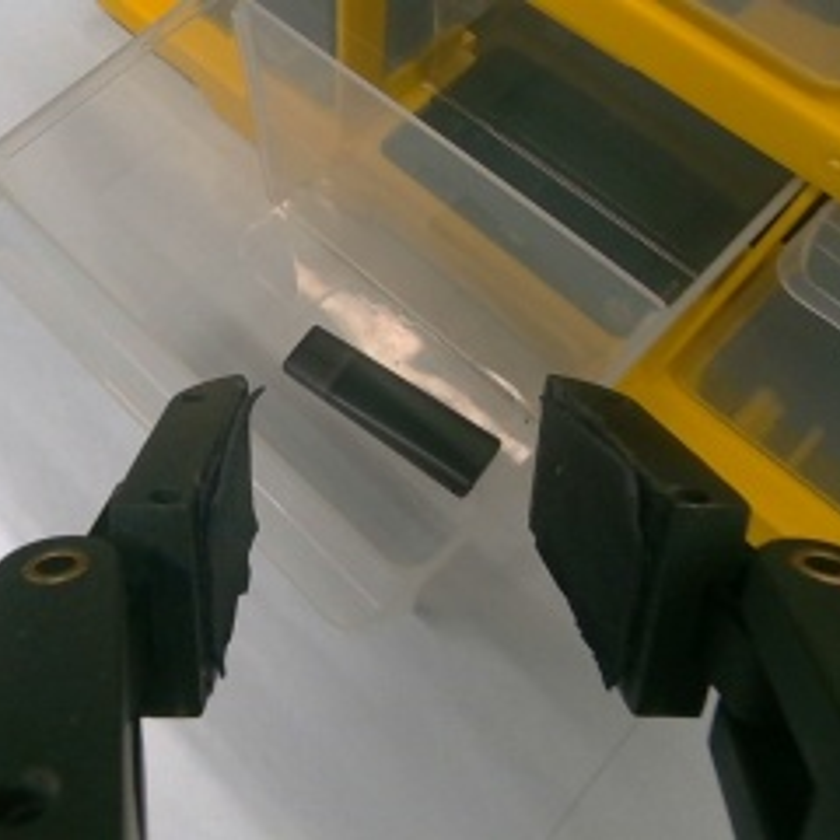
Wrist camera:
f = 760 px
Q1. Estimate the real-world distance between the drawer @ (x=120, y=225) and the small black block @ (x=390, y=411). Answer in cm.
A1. 12.3 cm

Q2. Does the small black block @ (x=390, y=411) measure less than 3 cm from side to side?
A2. yes

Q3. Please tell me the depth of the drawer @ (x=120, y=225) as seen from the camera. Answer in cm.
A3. 26.1 cm

